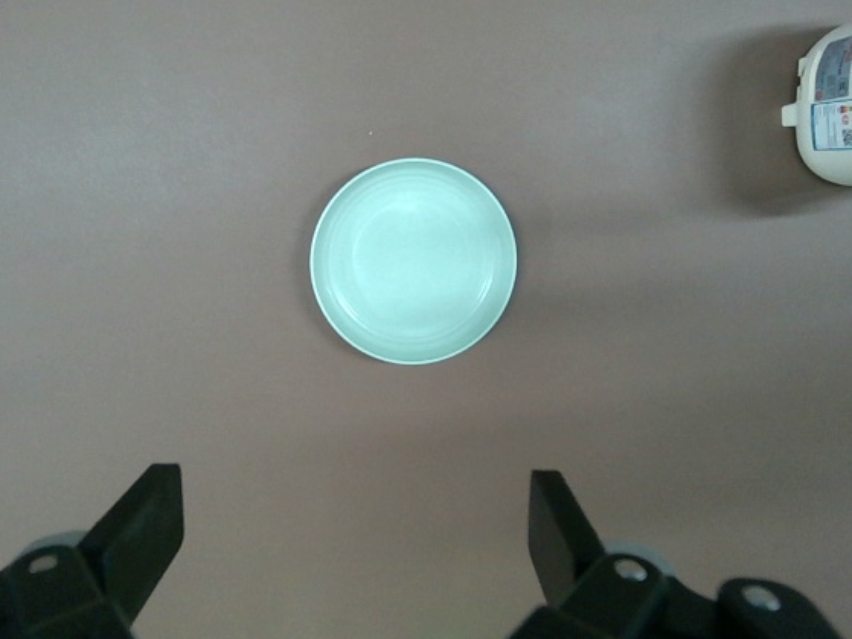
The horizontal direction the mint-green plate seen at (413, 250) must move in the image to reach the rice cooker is right.
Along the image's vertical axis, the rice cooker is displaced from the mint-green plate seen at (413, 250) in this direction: up.
